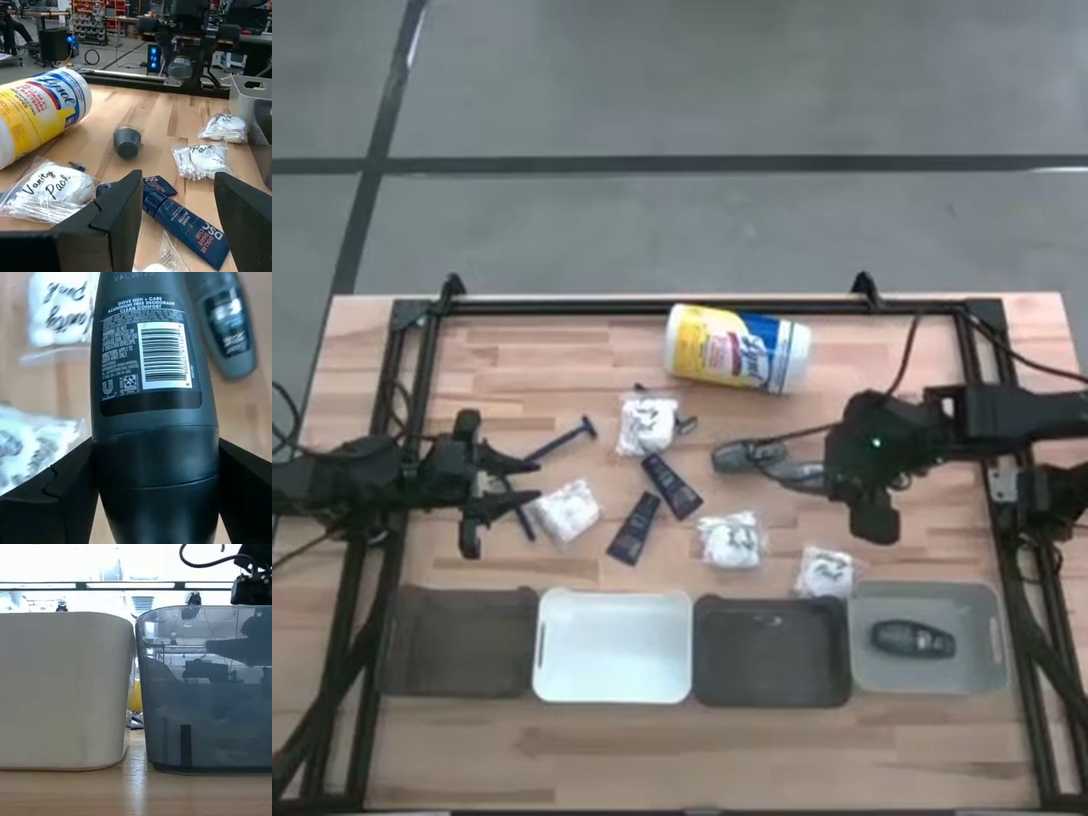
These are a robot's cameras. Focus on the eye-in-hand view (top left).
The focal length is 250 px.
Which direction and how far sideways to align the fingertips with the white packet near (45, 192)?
Approximately 13.5cm to the left.
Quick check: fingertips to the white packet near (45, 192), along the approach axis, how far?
13.8cm from the fingertips.
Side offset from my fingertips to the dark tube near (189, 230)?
Looks like 2.4cm to the right.
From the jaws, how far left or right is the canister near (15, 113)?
19.6cm to the left to line up with the canister near (15, 113).
